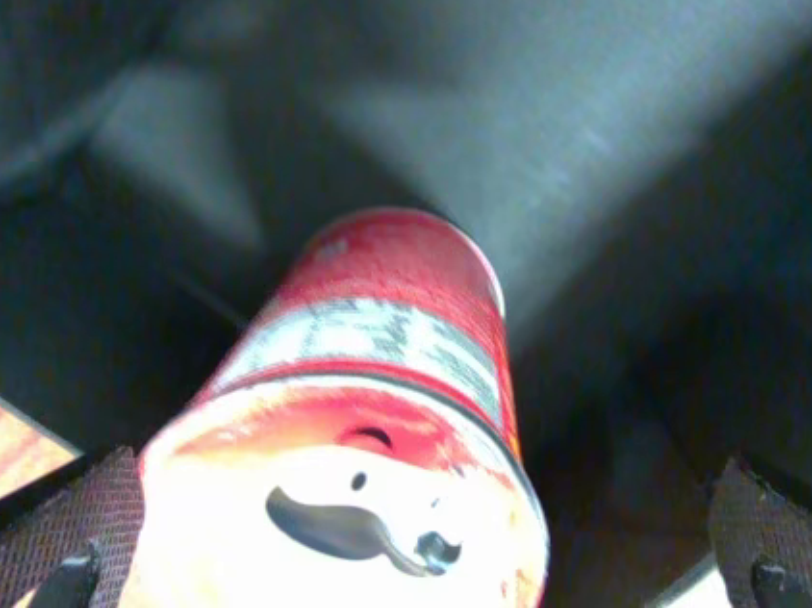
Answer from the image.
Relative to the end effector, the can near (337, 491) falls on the left.
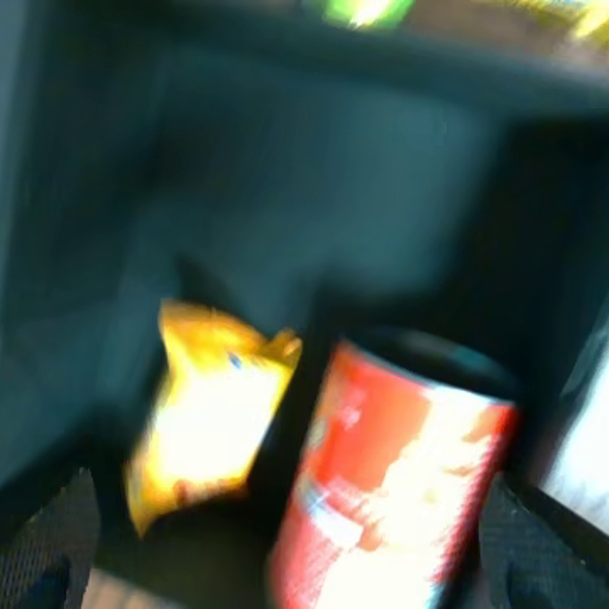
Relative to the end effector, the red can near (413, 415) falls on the right.
